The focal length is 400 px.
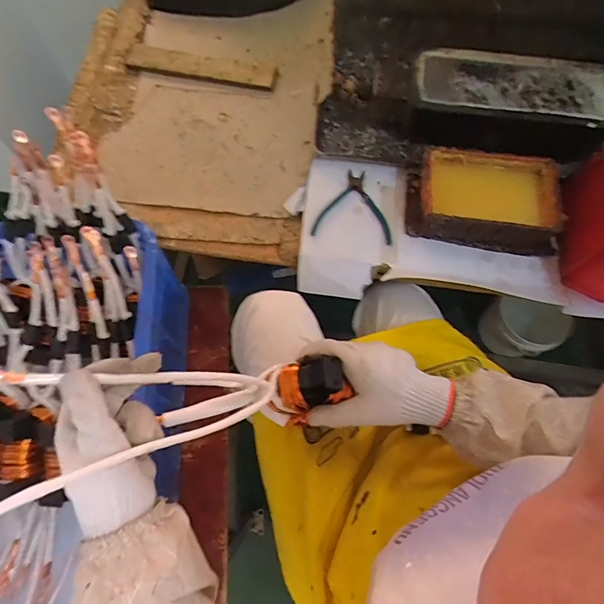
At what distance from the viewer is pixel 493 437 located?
38.0cm

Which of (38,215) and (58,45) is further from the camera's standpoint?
(58,45)

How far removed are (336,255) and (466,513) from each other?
409 millimetres

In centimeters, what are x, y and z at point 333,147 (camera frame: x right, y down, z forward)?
(5.5, -27.5, 70.6)

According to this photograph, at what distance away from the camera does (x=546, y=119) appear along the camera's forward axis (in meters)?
0.628

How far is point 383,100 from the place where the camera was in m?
0.681

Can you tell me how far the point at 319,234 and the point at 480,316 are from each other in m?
0.815

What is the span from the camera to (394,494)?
0.438 meters

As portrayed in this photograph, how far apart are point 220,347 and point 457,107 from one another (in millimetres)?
553

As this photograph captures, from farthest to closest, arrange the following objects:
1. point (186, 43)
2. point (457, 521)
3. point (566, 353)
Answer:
point (566, 353) → point (186, 43) → point (457, 521)

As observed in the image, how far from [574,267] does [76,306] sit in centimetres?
71.9

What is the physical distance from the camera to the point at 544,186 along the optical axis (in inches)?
24.19

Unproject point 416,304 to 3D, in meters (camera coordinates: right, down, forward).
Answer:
(0.188, 0.004, 0.650)

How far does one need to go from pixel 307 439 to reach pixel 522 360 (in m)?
1.029

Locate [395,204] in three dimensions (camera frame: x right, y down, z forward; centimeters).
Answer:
(15.8, -16.5, 66.8)

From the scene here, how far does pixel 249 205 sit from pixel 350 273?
22.5 cm

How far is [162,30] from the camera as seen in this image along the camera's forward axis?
0.846 metres

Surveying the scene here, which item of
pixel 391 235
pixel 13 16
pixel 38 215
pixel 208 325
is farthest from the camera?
pixel 13 16

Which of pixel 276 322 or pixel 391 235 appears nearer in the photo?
pixel 276 322

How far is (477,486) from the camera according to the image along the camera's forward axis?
0.317 m

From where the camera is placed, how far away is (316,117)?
700mm

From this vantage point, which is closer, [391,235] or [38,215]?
[38,215]

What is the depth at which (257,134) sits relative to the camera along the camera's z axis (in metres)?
0.742
